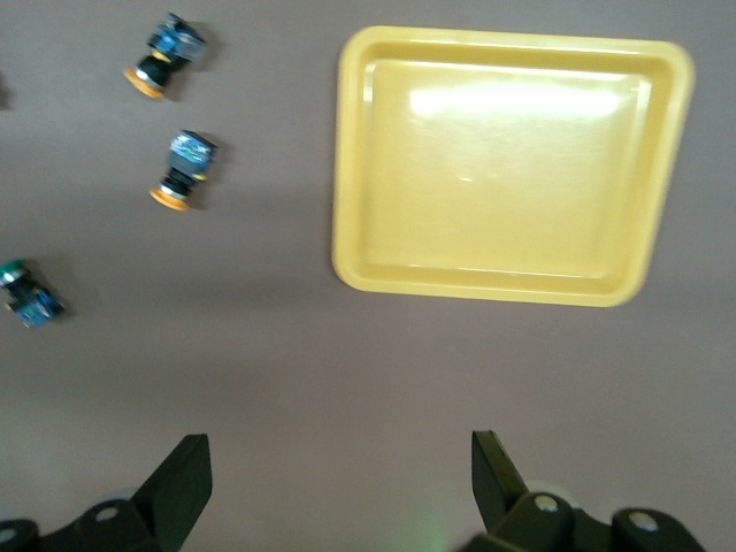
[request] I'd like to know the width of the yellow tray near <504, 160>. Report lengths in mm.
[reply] approximately 332 millimetres
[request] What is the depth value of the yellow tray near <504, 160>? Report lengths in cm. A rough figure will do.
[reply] approximately 47 centimetres
